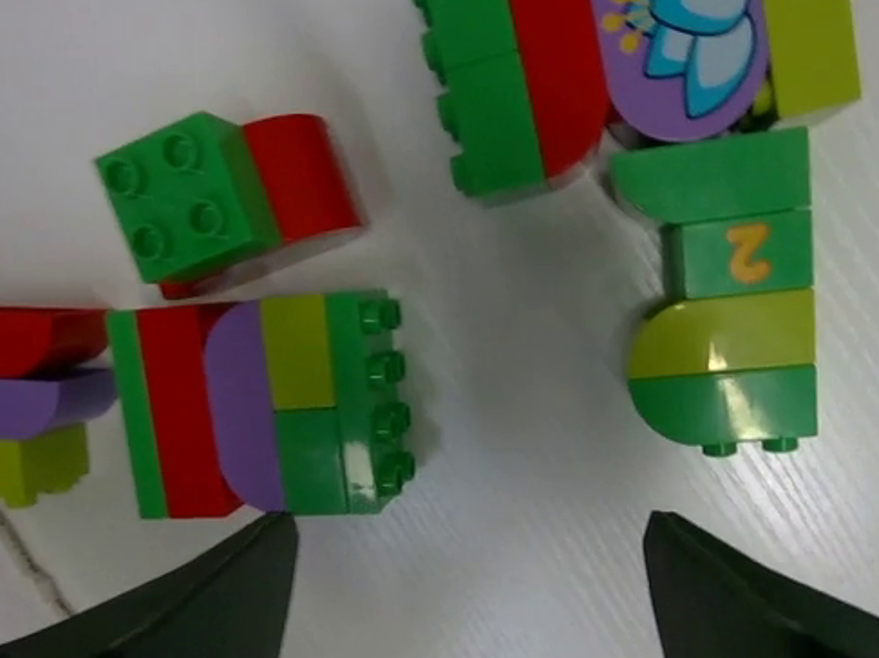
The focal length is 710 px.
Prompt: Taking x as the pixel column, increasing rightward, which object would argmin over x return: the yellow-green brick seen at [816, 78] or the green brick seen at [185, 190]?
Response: The green brick

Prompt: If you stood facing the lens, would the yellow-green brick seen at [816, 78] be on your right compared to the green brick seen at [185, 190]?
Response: No

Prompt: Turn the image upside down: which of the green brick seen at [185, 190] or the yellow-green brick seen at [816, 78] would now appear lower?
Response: The yellow-green brick

